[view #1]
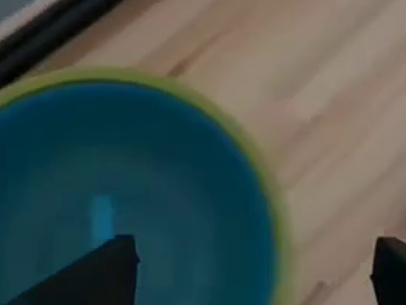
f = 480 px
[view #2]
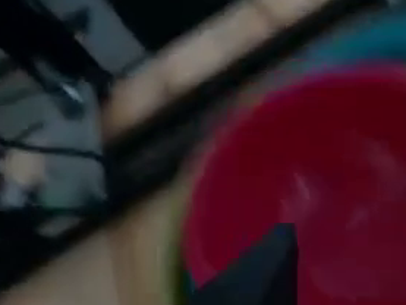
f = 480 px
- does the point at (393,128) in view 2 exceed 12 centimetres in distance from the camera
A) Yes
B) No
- A) Yes
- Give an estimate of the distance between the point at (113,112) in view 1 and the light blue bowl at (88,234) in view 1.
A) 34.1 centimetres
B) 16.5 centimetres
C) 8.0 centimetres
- C) 8.0 centimetres
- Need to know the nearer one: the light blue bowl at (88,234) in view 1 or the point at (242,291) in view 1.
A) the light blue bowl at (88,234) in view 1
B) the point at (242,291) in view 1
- B) the point at (242,291) in view 1
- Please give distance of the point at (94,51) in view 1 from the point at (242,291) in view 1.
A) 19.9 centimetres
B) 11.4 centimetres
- A) 19.9 centimetres
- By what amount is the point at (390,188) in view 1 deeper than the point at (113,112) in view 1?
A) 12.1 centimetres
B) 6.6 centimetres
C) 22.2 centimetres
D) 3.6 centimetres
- B) 6.6 centimetres
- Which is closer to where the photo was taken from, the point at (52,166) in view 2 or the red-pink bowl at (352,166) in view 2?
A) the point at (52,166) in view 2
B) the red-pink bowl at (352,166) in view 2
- B) the red-pink bowl at (352,166) in view 2
